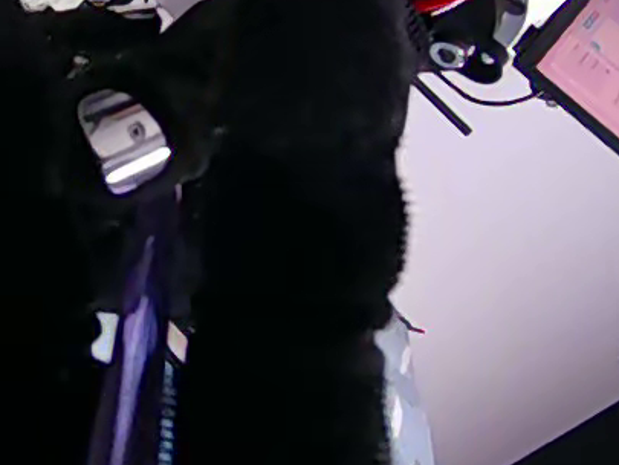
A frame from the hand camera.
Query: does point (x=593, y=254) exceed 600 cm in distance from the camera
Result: no
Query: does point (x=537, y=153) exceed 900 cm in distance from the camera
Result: no
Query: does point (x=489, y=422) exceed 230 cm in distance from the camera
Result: yes
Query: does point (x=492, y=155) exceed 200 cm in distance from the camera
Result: yes
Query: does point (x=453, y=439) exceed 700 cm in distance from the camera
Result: no
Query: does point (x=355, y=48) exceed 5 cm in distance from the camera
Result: yes
